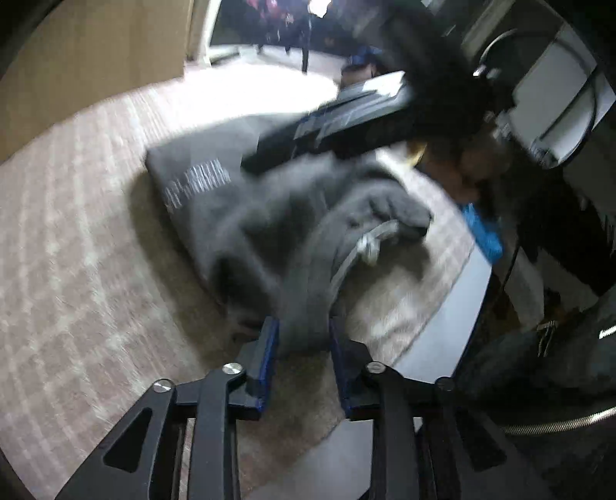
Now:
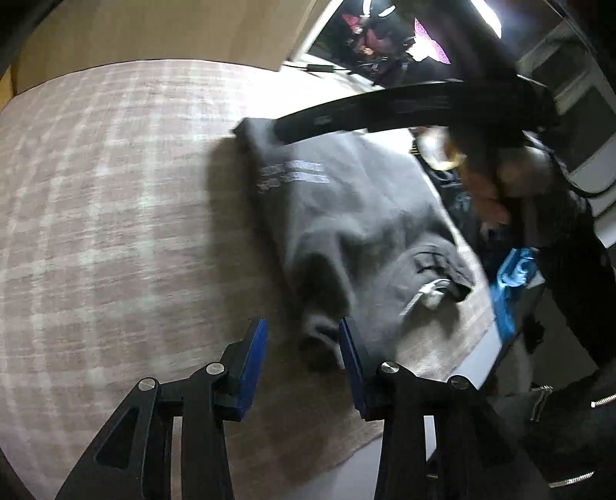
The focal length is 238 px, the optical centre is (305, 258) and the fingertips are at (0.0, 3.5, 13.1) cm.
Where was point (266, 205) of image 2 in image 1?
[176, 225]
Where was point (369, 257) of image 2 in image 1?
[287, 234]
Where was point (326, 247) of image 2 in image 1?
[233, 244]
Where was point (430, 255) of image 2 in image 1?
[365, 207]
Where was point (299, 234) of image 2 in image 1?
[207, 241]
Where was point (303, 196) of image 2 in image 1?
[206, 202]
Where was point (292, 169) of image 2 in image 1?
[191, 181]
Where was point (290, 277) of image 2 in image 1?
[208, 283]
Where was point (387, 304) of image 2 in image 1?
[315, 275]
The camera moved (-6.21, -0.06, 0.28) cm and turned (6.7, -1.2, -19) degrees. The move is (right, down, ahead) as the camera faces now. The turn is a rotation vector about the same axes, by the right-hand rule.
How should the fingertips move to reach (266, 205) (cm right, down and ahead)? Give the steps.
Same point in image 1: (176, 225)
Lens distortion: too large to triangulate
Estimated depth ~ 18.1 cm
Right of the camera ~ -3.1 cm
Down from the camera ~ -4.1 cm
Offset = (right, down, depth) - fingertips = (-3.1, -4.1, 18.1) - (0.0, 3.5, 13.1) = (-3.1, -7.6, 5.0) cm
Between the fingers? no
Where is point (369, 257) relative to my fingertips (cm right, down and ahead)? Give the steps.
Same point in image 1: (287, 234)
Lens distortion: small
Corrected for the turn = (287, 234) rotated by (-6.7, 1.2, 19) degrees = (296, 258)
Parallax in x = 296 - 369 = -73 px
Pixels from centre = 296 - 305 = -9 px
Depth = (focal length * move right - pixels from centre * move ahead) / parallax = (238 * (-6.21) - (-9) * 0.28) / (-73) = (-1477.98 - (-2.52)) / (-73) = -1475.46 / (-73) = 20.2 cm
Right of the camera = (x - centre x) * depth / focal length = (369 - 305) * 20.2 / 238 = 5.4 cm
Down from the camera = (y - centre y) * depth / focal length = (257 - 258) * 20.2 / 238 = -0.1 cm
Offset = (right, down, depth) - fingertips = (5.4, -0.1, 20.2) - (0.0, 3.5, 13.1) = (5.4, -3.6, 7.1) cm
Between the fingers? no
